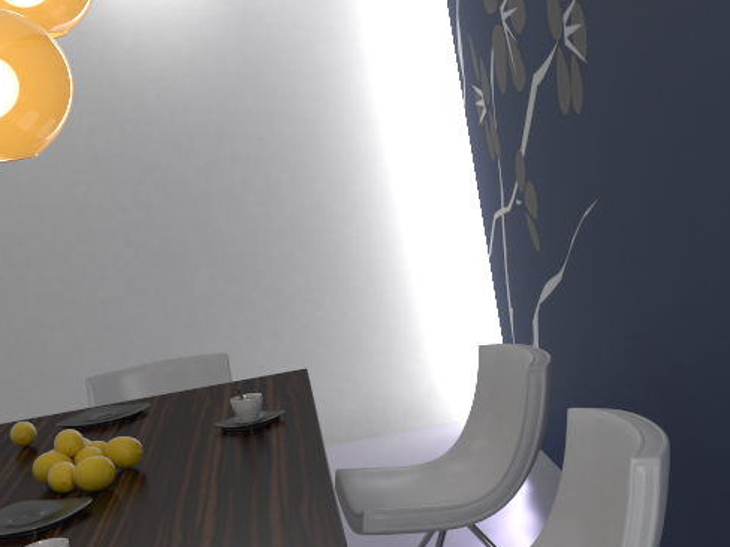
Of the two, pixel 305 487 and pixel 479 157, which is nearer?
pixel 305 487

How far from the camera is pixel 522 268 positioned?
5.51 metres

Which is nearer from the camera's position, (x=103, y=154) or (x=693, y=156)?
(x=693, y=156)

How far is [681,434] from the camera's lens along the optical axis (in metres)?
3.61

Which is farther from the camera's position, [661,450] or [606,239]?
[606,239]

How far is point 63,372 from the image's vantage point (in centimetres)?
655

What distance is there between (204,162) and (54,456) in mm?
3564

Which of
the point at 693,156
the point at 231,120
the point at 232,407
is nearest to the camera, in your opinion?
the point at 693,156

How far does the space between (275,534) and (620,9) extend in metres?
1.77

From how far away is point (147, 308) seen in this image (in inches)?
258

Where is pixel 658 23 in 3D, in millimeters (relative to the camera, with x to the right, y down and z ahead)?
(707, -602, 3145)

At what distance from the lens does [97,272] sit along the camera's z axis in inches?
257

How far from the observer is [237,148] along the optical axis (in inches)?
257

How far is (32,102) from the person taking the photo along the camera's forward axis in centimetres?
253

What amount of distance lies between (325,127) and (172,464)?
3620mm

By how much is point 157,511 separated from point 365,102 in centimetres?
409

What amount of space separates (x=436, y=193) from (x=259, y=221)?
889mm

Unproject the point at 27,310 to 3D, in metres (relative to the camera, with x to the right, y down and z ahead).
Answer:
(-1.64, 0.17, 6.51)

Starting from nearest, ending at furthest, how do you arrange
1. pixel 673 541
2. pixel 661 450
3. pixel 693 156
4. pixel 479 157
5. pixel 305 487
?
pixel 661 450 < pixel 305 487 < pixel 693 156 < pixel 673 541 < pixel 479 157

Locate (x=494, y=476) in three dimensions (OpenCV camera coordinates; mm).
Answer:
(352, 548, 3637)

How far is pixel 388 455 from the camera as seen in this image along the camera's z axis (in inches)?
246

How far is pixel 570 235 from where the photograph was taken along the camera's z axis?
14.8ft

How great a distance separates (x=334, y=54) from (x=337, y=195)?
2.29ft
